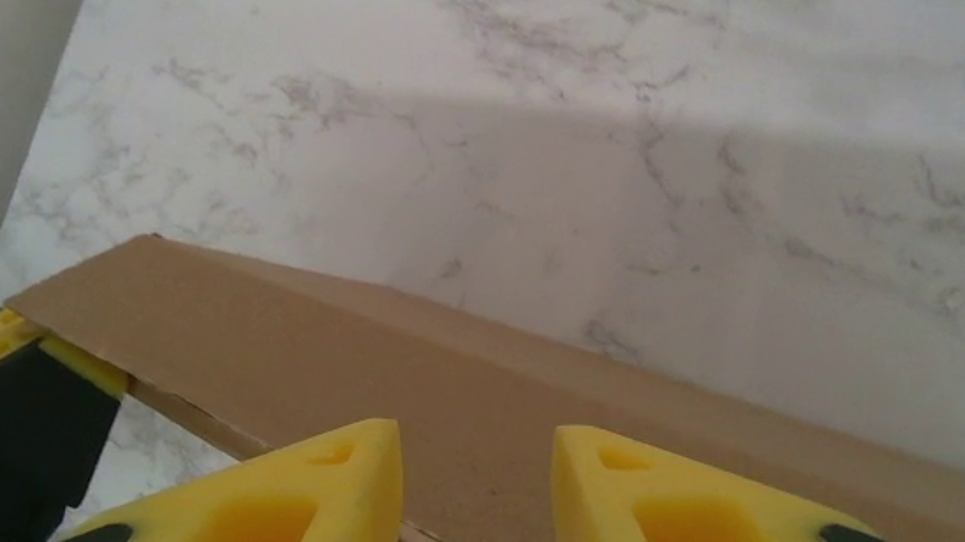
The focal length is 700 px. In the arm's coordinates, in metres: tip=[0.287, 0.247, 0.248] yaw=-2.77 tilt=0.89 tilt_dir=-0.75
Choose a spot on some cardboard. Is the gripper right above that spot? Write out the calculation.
Cardboard: at (265, 354)
Spot straight below the gripper: (745, 442)
Gap right in the image: about -0.101 m
Gap up in the image: about 0.024 m
Image right, in the arm's axes = (cos(yaw), sin(yaw)) = (cos(-2.77), sin(-2.77)) = (-0.932, -0.363)
Image up, in the arm's axes = (-sin(yaw), cos(yaw)) = (0.363, -0.932)
Move = gap right * image right + gap up * image up = -0.101 * (-0.932, -0.363) + 0.024 * (0.363, -0.932) = (0.103, 0.014) m
Target = tip + move = (0.287, 0.247) + (0.103, 0.014) = (0.390, 0.261) m
Length of the move = sqrt(0.103^2 + 0.014^2) = 0.104 m
Lined up (within 0.02 m)? 0.104 >= 0.02, so no
